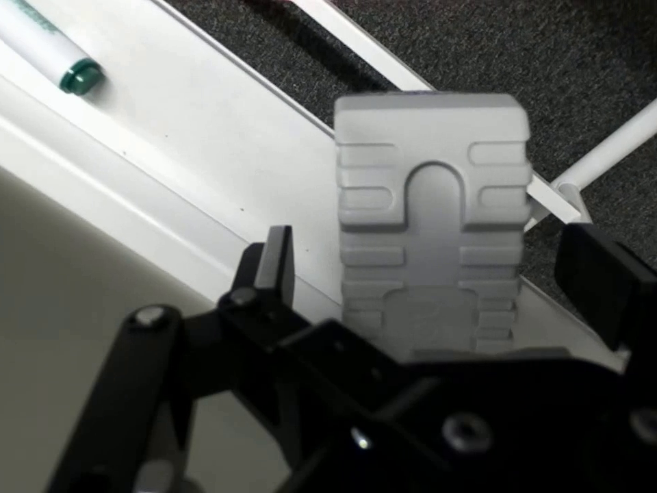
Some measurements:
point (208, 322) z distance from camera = 12 centimeters
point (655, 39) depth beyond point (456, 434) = 65 centimeters
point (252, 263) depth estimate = 14 centimeters
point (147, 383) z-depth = 9 centimeters
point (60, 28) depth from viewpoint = 18 centimeters
